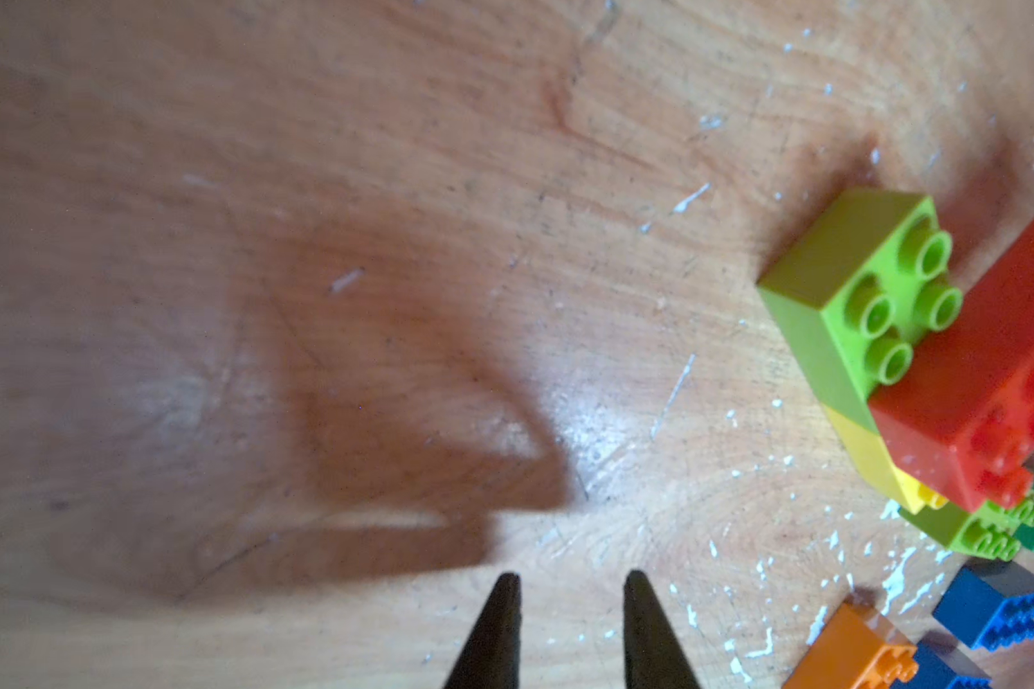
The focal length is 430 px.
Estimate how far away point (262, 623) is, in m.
0.087
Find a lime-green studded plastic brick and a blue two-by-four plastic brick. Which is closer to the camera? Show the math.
Lime-green studded plastic brick: at (858, 291), depth ≈ 9.0 cm
Blue two-by-four plastic brick: at (995, 599), depth ≈ 21.1 cm
Comparison: 9.0 < 21.1
Closer: lime-green studded plastic brick
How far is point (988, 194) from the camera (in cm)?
12.7
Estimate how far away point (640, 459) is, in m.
0.110
